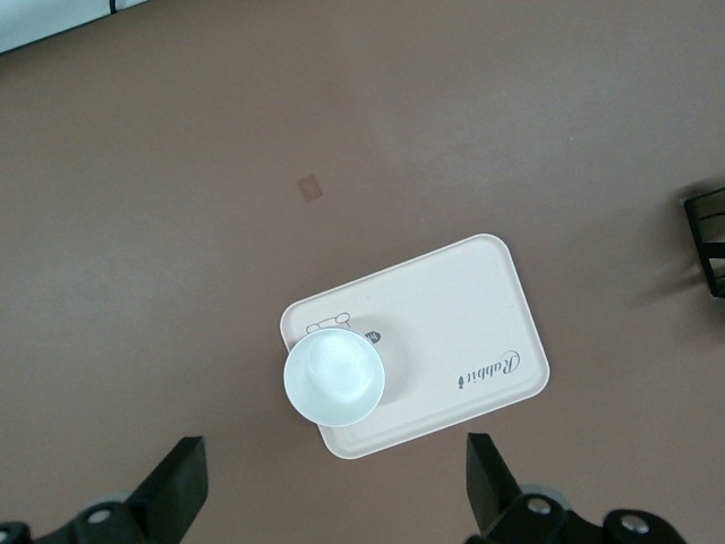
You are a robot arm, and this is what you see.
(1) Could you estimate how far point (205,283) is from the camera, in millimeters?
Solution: 569 millimeters from the camera.
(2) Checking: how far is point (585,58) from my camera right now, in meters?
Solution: Roughly 0.531 meters.
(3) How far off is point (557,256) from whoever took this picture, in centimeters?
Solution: Close to 55.1 centimeters.
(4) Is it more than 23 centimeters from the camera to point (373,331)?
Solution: yes
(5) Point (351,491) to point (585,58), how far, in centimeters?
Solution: ~62.5 centimeters
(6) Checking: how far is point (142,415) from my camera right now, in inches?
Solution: 23.1 inches.
